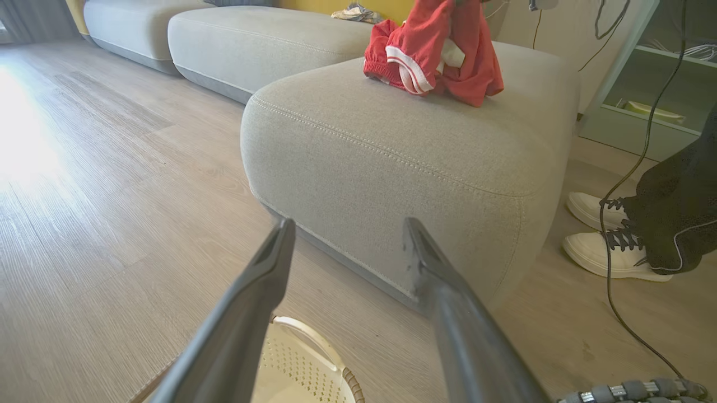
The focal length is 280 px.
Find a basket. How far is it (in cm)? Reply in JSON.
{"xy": [305, 357], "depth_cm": 38.0}
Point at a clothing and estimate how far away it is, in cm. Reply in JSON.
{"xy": [437, 51], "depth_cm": 39.0}
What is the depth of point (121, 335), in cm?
48.1
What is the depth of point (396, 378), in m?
0.469
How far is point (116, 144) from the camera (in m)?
0.970
